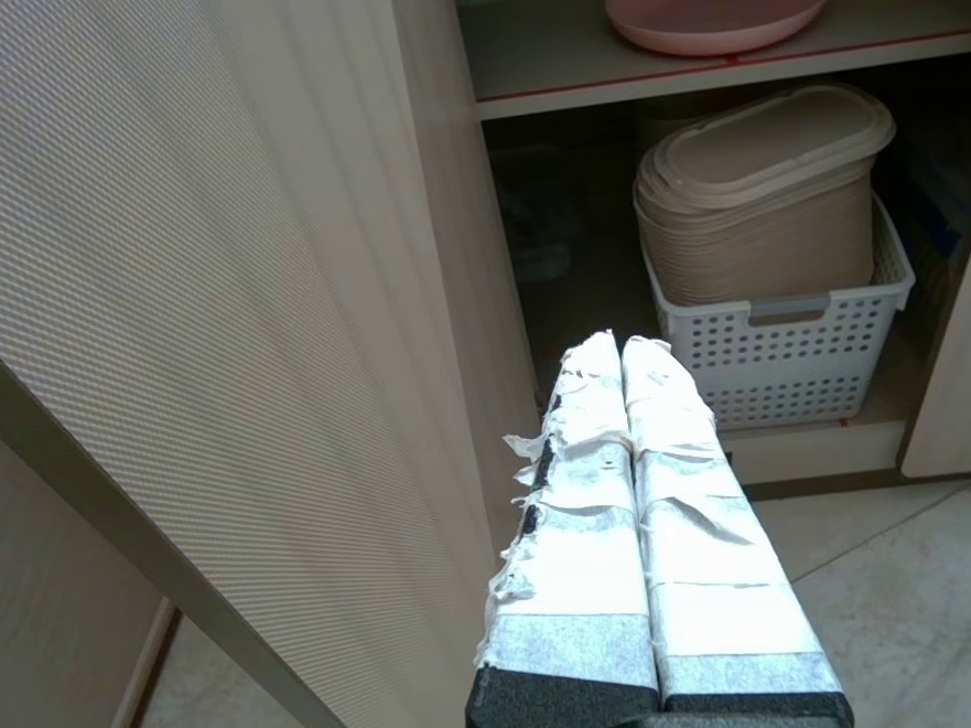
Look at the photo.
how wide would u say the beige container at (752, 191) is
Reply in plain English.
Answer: Just about 227 mm.
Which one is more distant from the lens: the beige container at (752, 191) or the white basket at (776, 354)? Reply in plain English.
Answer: Probably the white basket.
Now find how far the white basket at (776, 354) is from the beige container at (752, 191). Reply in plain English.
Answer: Around 194 mm, point to point.
